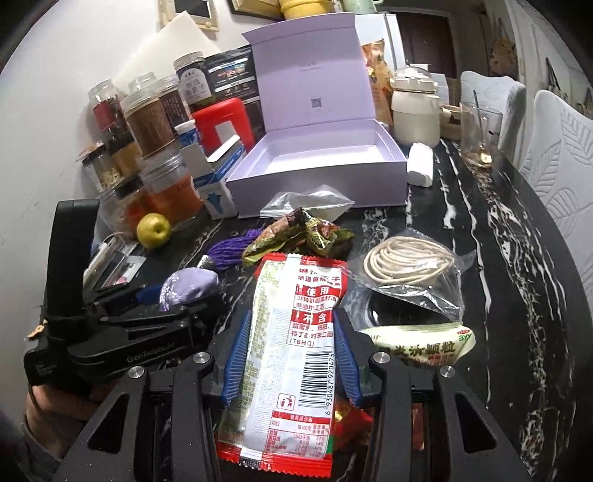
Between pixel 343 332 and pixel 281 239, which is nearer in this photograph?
pixel 343 332

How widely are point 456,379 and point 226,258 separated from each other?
22.2 cm

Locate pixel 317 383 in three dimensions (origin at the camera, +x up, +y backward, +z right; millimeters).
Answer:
(-59, -91, 12)

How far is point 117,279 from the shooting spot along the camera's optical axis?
0.906 feet

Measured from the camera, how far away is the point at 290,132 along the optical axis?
0.41 meters

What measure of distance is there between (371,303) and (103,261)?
16.37 inches

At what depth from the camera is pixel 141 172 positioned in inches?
10.70

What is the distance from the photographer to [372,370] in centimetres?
7.2

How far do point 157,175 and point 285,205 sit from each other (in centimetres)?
19.7

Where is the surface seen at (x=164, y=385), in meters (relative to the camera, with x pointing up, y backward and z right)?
(-0.047, -0.062, -0.045)

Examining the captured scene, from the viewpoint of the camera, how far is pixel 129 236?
0.34 meters

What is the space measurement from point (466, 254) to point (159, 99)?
1.475 feet

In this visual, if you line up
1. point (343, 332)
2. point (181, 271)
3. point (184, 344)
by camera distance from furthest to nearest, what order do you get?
point (181, 271)
point (184, 344)
point (343, 332)

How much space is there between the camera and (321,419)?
78mm

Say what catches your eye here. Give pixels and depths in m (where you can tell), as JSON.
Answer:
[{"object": "empty clear bag", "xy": [308, 204]}, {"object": "pale green sachet", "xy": [423, 345], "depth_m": 0.099}, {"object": "red-and-white snack packet", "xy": [293, 334], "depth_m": 0.111}]

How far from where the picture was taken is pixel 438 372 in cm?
6.3

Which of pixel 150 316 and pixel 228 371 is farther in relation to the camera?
pixel 150 316

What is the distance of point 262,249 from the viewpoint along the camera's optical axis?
0.574 feet
